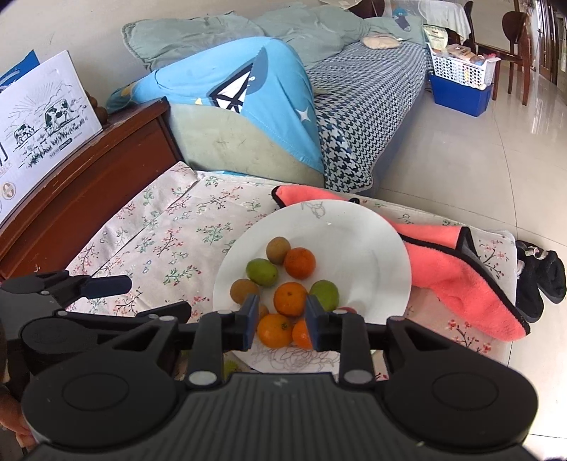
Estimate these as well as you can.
**Estimate the green fruit at (260, 271)'s real width, not how big it looks in the image. Measure in mm. Just the number.**
35

**Do you think the white plate or the pink towel is closer to the camera?**
pink towel

